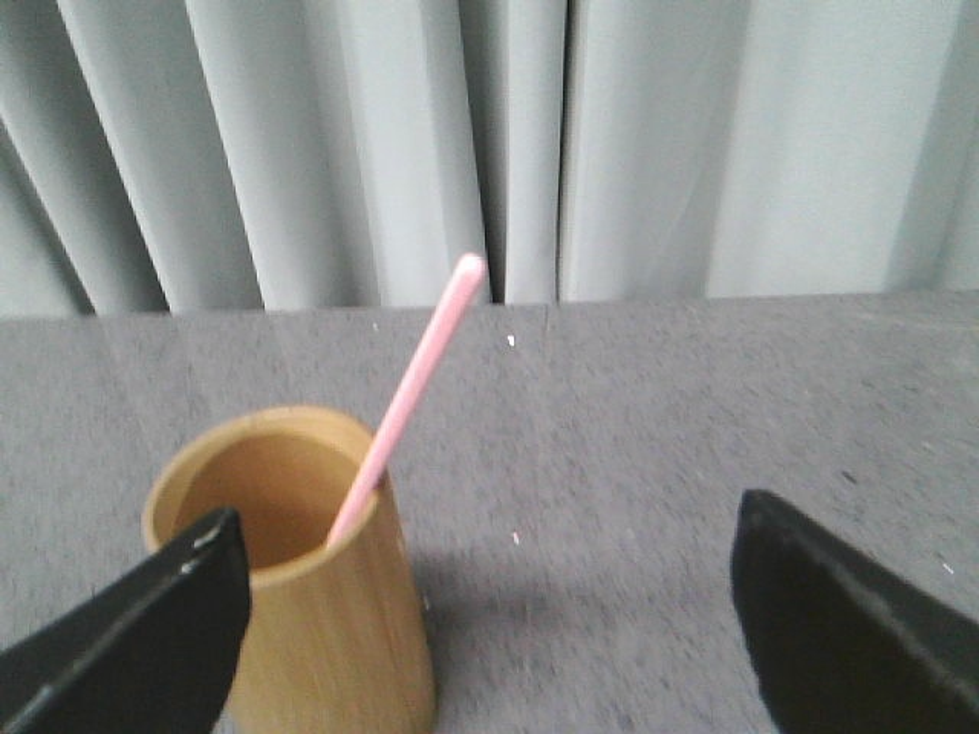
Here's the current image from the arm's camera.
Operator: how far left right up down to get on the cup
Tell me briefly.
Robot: Shift it 5.2 cm to the left and 10.9 cm down.
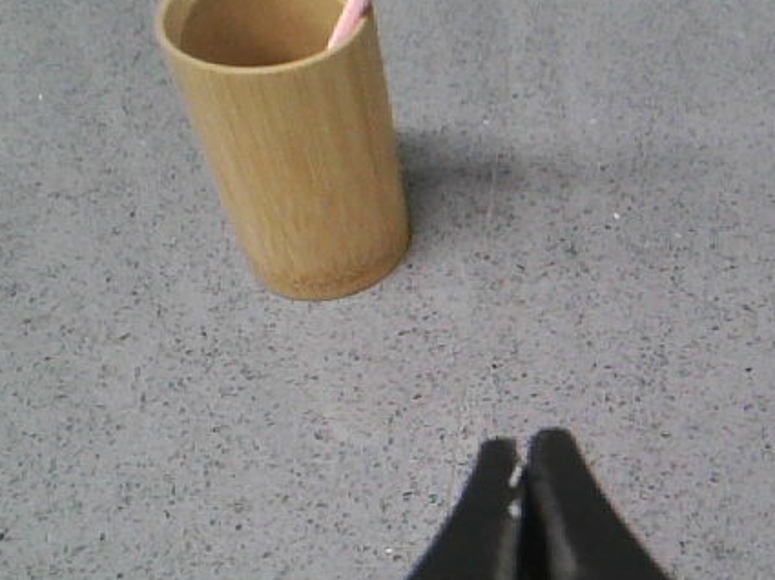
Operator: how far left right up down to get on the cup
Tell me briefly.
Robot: Shift it 8.8 cm to the left and 0.6 cm up.
